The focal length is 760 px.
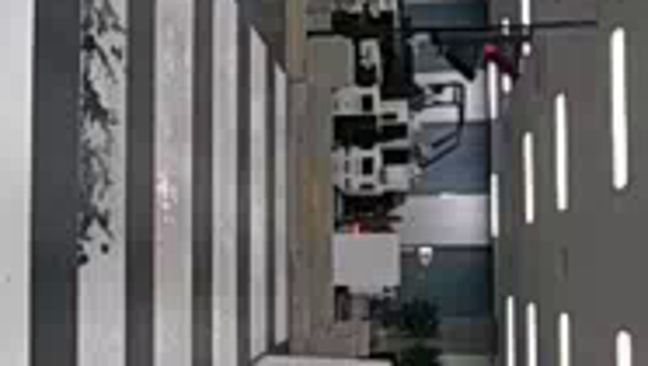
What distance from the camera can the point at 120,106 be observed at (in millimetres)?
2771

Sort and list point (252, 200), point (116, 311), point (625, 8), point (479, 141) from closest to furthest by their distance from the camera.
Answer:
point (116, 311) < point (252, 200) < point (625, 8) < point (479, 141)

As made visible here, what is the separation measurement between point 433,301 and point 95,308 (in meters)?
11.395

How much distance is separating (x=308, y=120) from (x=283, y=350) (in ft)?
7.762

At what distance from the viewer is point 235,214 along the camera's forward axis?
14.952 feet

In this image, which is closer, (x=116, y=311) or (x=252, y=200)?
(x=116, y=311)

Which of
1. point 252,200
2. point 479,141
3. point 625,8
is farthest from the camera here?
point 479,141

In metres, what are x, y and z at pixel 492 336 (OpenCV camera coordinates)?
(2.855, 2.654, 13.272)

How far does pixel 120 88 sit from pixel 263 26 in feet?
9.569

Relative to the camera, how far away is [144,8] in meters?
3.071

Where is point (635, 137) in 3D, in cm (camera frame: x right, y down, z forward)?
(230.2, -32.4, 600.5)

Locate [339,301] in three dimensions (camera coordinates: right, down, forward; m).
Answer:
(0.174, 1.503, 9.565)

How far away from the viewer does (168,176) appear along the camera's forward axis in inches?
130.49

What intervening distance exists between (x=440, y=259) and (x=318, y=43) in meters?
7.350

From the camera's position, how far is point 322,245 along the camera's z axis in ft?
25.306

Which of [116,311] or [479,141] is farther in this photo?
[479,141]

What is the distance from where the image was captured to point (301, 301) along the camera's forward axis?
270.95 inches

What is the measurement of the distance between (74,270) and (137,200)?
635mm

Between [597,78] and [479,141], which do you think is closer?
[597,78]

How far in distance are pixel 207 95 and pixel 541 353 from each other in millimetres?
7310

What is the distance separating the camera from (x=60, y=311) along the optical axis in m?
2.240

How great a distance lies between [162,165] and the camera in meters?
3.245

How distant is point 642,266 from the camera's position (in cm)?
581.7
